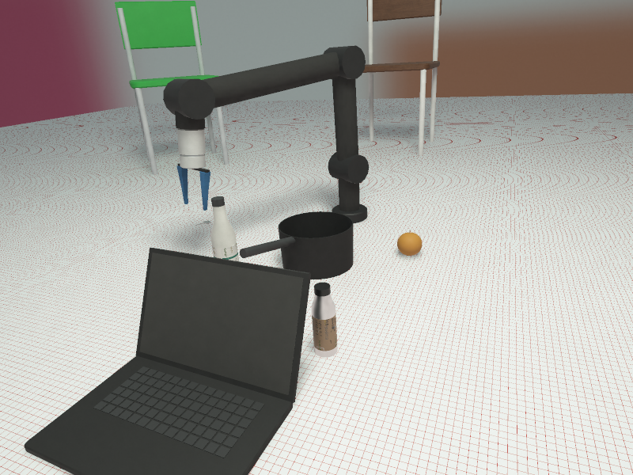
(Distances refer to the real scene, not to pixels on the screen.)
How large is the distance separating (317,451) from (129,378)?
37.6 centimetres

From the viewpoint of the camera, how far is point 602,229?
51.80 inches

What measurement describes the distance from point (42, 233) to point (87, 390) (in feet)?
3.315

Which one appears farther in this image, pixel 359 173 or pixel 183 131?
pixel 359 173

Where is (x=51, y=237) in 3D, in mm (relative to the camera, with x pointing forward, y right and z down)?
(1525, -917, -1)

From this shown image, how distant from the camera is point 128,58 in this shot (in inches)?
95.12

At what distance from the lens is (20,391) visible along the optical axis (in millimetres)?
793

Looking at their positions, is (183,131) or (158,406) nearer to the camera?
(158,406)

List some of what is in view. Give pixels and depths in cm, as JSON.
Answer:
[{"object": "laptop", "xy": [191, 374], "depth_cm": 79.0}, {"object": "pot", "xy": [312, 251], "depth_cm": 109.2}, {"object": "bottle", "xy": [324, 321], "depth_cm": 80.2}]

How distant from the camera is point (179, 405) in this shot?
72.0 cm

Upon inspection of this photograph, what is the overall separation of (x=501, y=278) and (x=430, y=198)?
655 millimetres

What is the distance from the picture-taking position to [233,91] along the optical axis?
3.636 ft

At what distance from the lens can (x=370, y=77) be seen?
8.796 ft

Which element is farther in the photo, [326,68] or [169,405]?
[326,68]

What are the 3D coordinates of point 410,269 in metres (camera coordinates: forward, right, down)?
(1.146, 0.244, 0.083)

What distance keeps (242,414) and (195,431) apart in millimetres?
74

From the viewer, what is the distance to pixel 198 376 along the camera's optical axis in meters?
0.785

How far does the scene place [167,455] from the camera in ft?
2.066
